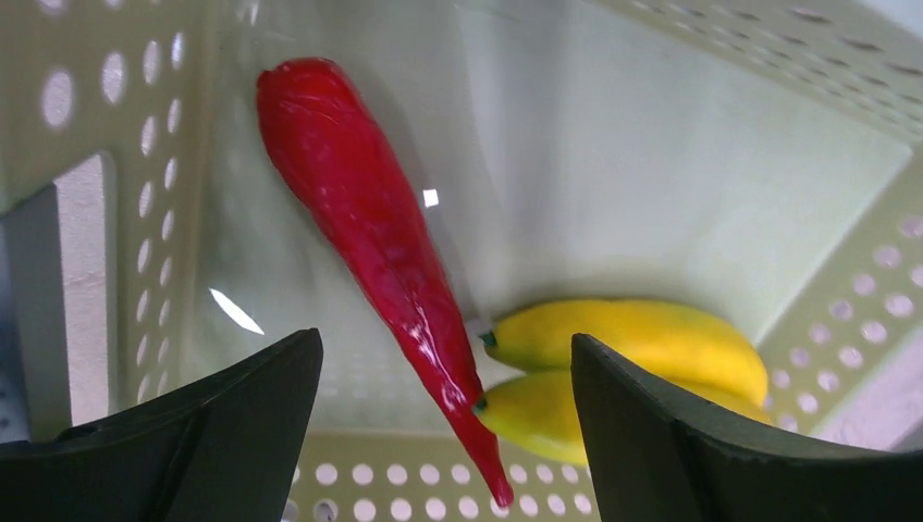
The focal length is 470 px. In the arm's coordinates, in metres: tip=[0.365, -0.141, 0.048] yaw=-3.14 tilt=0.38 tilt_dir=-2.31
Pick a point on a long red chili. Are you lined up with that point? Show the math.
Long red chili: at (328, 149)
Going straight down, the gripper lands at: (441, 332)
Error right in the image ~ -0.027 m
Error up in the image ~ 0.060 m
Image right, in the arm's axes = (cos(yaw), sin(yaw)) = (cos(-3.14), sin(-3.14)) = (-1.000, -0.002)
Image up, in the arm's axes = (-sin(yaw), cos(yaw)) = (0.002, -1.000)
Move = error right * image right + error up * image up = -0.027 * (-1.000, -0.002) + 0.060 * (0.002, -1.000) = (0.027, -0.060) m
Goal = tip + move = (0.365, -0.141) + (0.027, -0.060) = (0.392, -0.201) m
Distance to move = sqrt(0.027**2 + (-0.060)**2) = 0.066 m
Lined up (within 0.02 m)? 0.066 >= 0.02, so no
